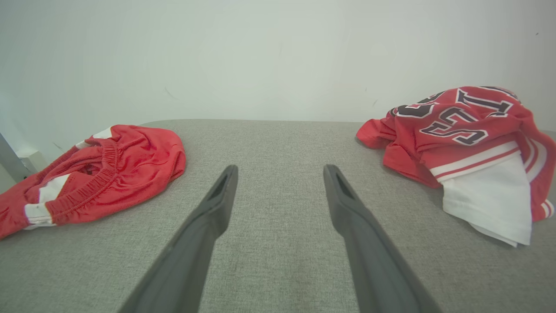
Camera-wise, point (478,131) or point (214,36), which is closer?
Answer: point (478,131)
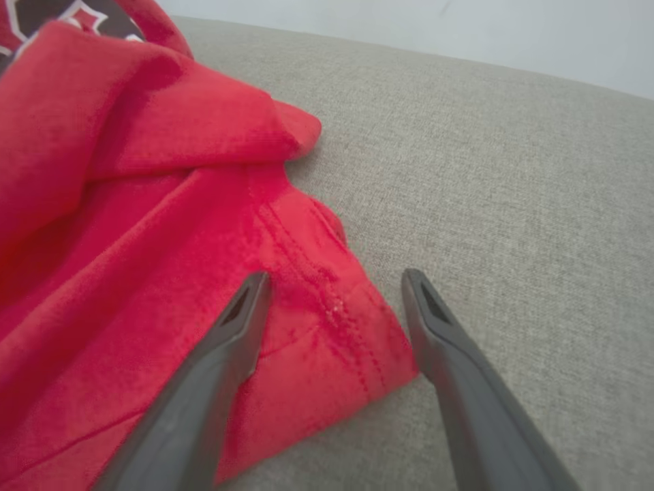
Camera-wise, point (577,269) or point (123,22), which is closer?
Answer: point (577,269)
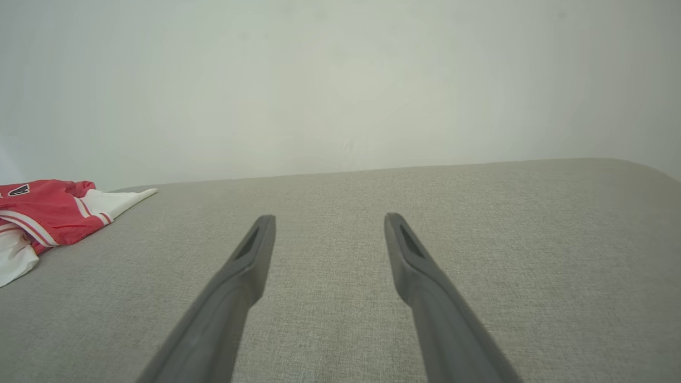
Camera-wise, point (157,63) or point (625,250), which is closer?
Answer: point (625,250)
